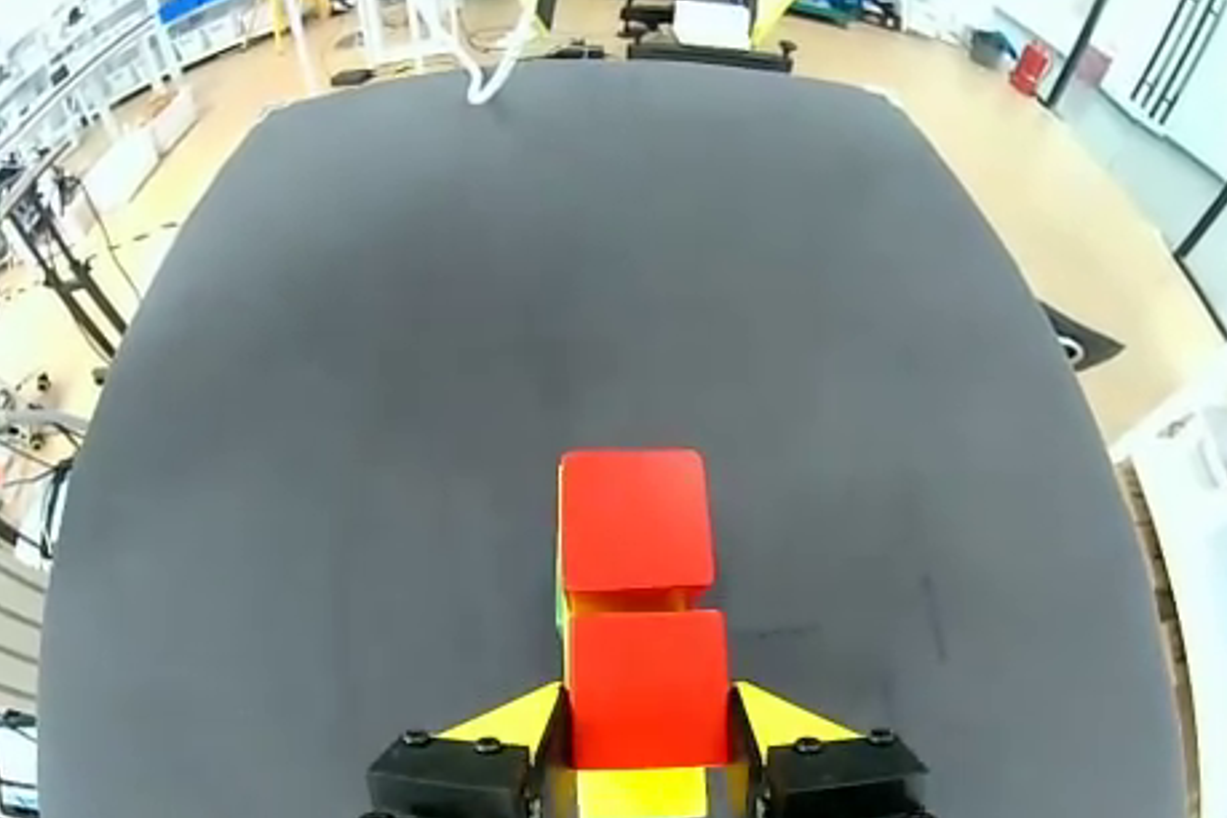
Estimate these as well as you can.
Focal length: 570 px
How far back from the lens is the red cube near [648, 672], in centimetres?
Roughly 10.0 centimetres.

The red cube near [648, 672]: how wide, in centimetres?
2.9 centimetres, roughly.

